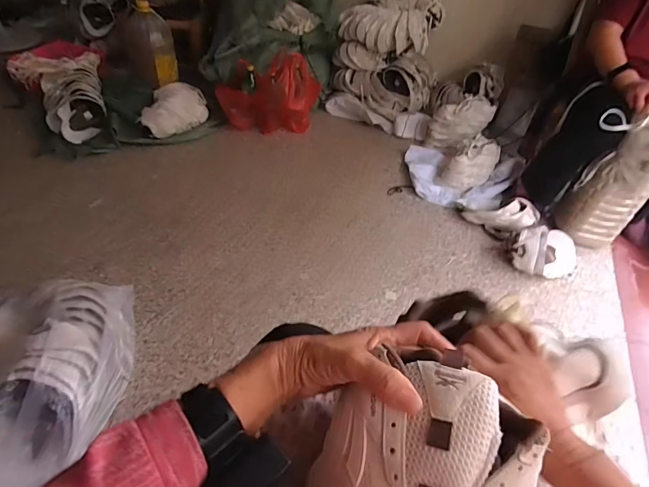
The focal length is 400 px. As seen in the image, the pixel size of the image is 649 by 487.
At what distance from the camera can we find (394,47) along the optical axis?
171.0 cm

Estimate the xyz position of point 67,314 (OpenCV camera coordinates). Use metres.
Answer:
(-0.486, 0.134, 0.763)

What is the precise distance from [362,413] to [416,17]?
6.040 ft

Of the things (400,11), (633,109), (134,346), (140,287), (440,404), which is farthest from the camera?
(400,11)

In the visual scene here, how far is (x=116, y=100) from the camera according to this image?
155.6 centimetres

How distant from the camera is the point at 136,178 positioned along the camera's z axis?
4.444 ft

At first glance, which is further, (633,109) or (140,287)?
(633,109)

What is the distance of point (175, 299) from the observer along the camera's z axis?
1.029m

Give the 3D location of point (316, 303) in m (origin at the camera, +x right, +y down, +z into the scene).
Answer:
(-0.021, 0.160, 1.075)

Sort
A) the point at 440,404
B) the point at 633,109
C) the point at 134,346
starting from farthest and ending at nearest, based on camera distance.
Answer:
the point at 633,109
the point at 134,346
the point at 440,404

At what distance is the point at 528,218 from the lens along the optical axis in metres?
1.294

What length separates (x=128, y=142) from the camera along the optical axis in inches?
57.39

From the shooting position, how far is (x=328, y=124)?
1.818 m

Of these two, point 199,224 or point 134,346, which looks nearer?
point 134,346

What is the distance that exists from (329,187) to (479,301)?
1.082 meters

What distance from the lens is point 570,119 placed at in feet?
4.402

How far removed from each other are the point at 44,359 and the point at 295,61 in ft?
4.526

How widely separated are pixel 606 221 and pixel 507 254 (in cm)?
34.0

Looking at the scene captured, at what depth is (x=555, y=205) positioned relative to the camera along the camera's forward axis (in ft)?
4.637

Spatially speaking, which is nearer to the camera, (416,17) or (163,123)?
(163,123)

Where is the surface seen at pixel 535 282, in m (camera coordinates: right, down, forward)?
(0.627, 0.116, 1.201)

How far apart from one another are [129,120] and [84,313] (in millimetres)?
957

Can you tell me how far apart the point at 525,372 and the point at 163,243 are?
101.6 centimetres
